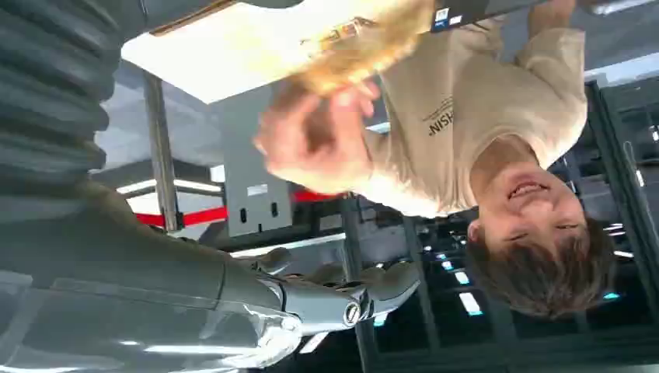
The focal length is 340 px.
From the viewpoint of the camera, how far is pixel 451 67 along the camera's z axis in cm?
70.6

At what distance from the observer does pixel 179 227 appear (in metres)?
1.39

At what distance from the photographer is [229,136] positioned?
3.806 ft

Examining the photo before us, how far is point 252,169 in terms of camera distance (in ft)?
3.67

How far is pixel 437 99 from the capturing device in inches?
27.74

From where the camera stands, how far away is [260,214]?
3.515 ft

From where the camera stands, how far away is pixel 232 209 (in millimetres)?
1086
